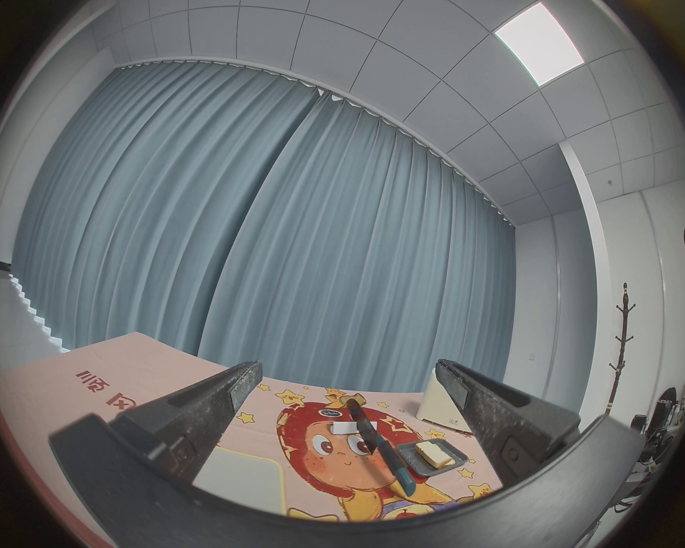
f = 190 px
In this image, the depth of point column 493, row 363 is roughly 5.5 ft.
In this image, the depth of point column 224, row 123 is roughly 3.2 ft.
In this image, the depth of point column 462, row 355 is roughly 4.9 ft.
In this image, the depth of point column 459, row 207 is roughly 5.6 ft.
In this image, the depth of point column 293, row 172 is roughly 3.7 ft.
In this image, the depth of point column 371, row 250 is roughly 4.1 ft.
